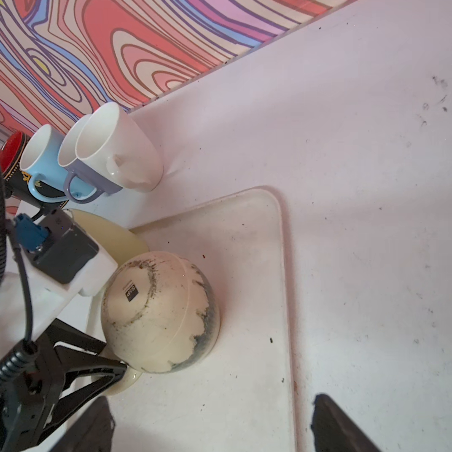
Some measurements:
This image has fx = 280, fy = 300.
For the tray at (247, 243), what's the left/right correction for the gripper, in centimeters? Answer: Right: 4.6 cm.
Would moving the gripper 39 cm in its pointing direction leave it still before the tray at (247, 243)? True or false? Answer: False.
